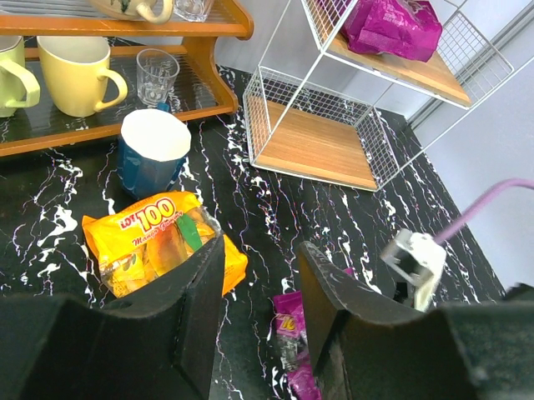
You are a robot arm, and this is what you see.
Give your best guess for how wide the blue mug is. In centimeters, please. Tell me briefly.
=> Looks like 7.9 cm.
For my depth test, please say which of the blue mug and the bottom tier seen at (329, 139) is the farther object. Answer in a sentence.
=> That's the bottom tier.
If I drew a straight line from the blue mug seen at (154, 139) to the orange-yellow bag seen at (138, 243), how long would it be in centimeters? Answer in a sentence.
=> My estimate is 12.5 cm.
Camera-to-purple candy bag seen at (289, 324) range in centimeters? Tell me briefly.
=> Approximately 42.4 cm.
